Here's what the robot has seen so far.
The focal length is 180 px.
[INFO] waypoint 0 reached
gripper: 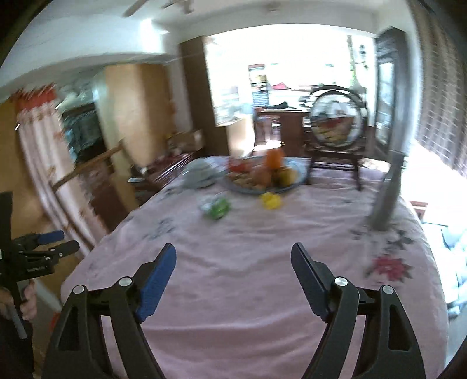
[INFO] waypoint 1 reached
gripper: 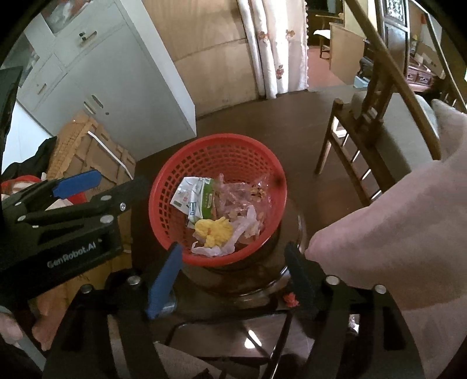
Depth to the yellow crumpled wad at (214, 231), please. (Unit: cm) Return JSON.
{"answer_cm": 25.3}

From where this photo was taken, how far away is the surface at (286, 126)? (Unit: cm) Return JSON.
{"answer_cm": 105.5}

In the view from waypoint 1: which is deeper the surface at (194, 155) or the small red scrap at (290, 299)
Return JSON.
{"answer": "small red scrap at (290, 299)"}

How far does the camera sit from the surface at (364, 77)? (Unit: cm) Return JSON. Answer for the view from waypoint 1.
{"answer_cm": 106.4}

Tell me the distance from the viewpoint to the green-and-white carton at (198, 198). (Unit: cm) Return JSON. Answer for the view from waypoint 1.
{"answer_cm": 27.2}

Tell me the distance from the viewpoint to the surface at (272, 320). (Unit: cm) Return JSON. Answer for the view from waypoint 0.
{"answer_cm": 24.8}

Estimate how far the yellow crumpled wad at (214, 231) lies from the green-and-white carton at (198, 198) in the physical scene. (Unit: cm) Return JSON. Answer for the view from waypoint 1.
{"answer_cm": 5.7}

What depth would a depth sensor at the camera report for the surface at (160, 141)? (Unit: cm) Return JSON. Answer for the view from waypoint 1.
{"answer_cm": 106.2}

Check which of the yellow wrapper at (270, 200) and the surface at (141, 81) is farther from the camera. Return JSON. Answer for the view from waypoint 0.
{"answer": "surface at (141, 81)"}

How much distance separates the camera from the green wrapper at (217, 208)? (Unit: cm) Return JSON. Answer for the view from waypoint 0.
{"answer_cm": 50.1}

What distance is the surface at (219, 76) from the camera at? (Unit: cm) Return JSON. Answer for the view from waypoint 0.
{"answer_cm": 226.0}

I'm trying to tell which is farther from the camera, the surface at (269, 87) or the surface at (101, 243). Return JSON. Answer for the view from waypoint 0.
{"answer": "surface at (269, 87)"}

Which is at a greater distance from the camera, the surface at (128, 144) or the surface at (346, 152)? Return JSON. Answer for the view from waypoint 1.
{"answer": "surface at (128, 144)"}

